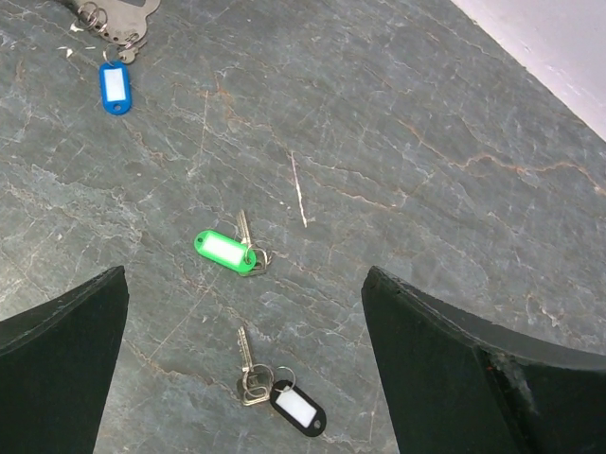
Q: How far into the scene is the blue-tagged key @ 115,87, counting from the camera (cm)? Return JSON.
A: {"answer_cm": 33}
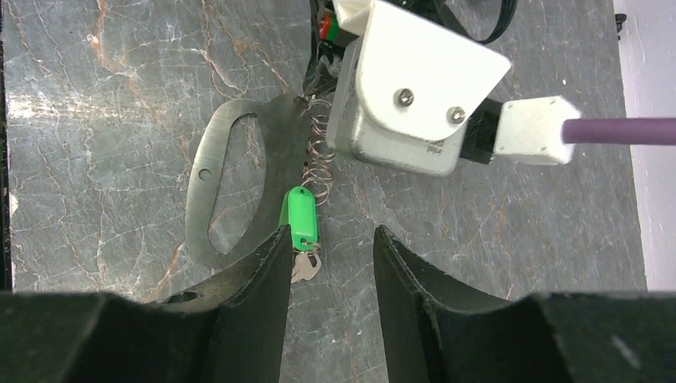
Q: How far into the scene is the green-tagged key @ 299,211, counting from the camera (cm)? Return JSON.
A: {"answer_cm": 25}
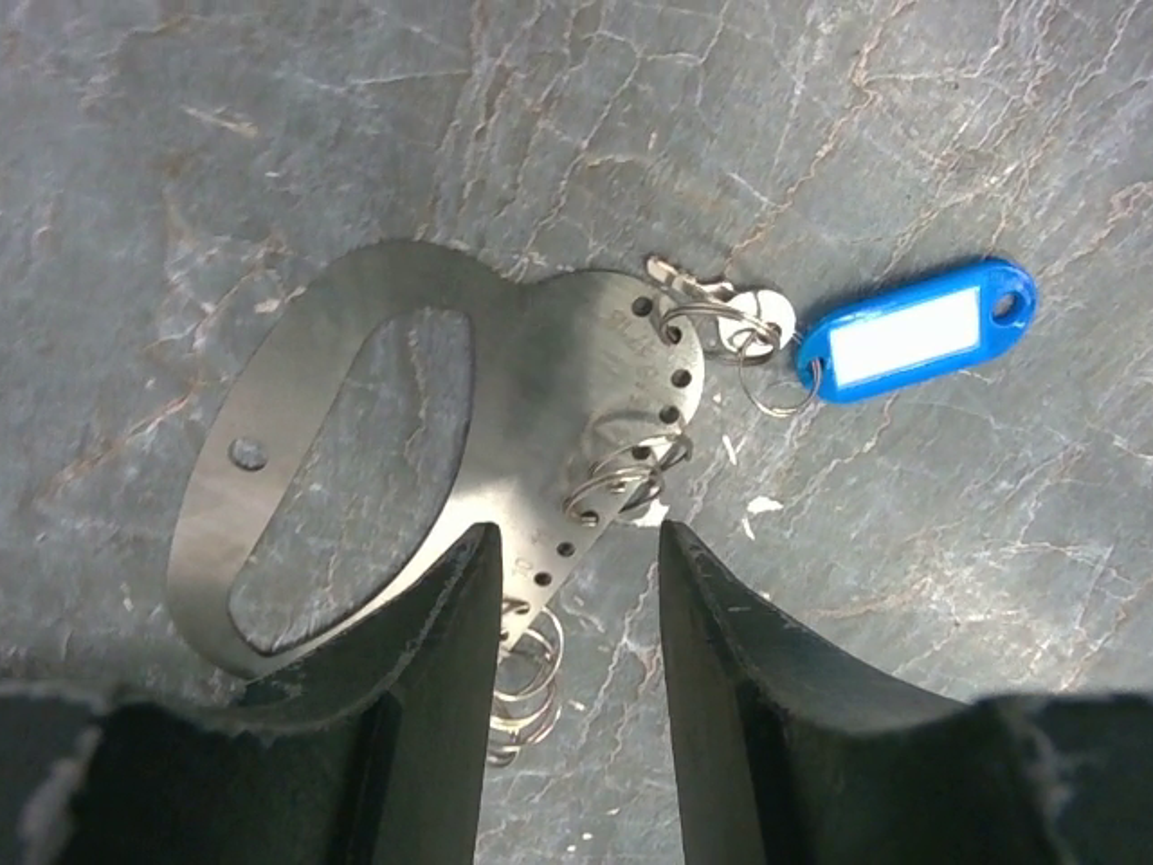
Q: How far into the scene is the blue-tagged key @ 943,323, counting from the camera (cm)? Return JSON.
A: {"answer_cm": 15}
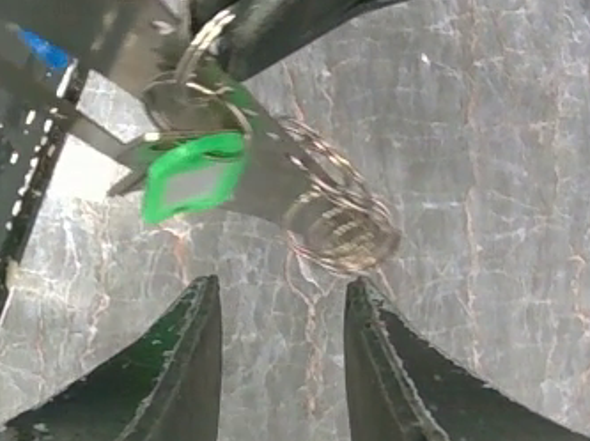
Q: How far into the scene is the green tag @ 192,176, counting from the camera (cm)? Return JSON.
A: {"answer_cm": 14}
